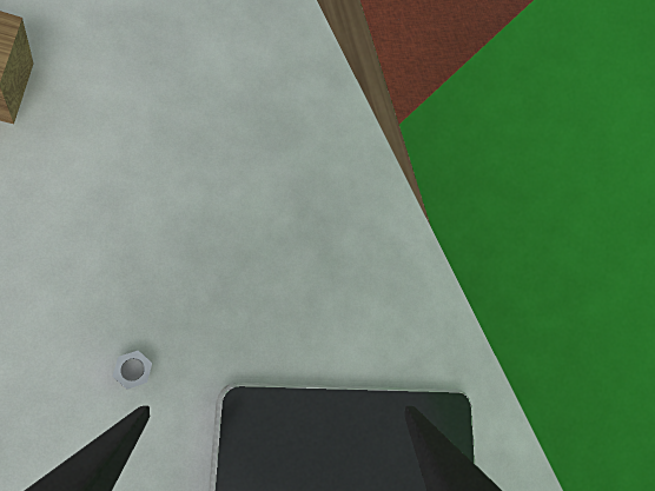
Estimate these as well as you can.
does the phone at 325,451 exceed 0.4 m in distance from the camera
A: No B: Yes
A: No
Report the depth value at the nut at 126,358.
A: 0.241 m B: 0.388 m
A: 0.241 m
Could you work out the distance between the spot at pixel 258,265 and the phone at 325,451?
A: 0.107 m B: 0.053 m
A: 0.107 m
